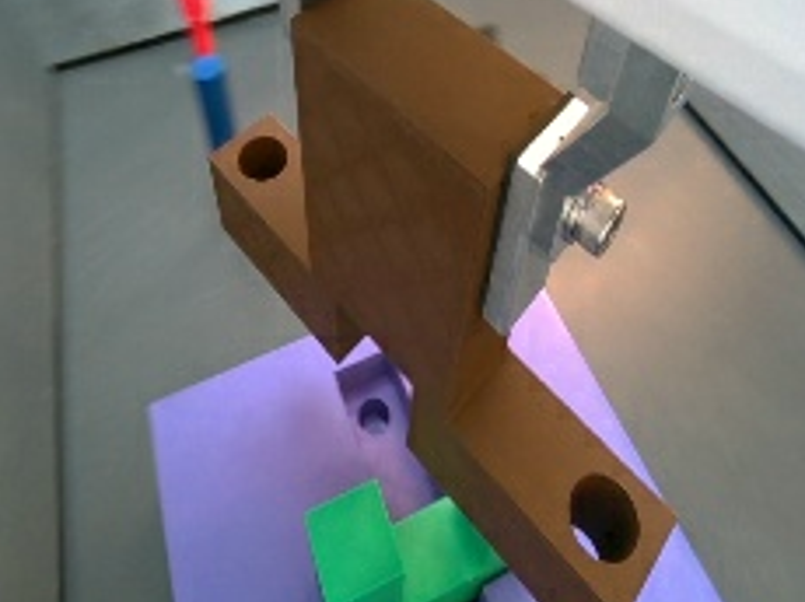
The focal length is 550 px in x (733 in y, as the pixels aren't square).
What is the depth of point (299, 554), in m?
0.258
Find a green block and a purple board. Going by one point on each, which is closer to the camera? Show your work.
Green block: pixel (351, 537), depth ≈ 20.7 cm
Purple board: pixel (243, 453), depth ≈ 28.2 cm
Depths: 20.7 < 28.2
Closer: green block
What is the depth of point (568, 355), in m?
0.307
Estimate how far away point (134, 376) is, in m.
0.368
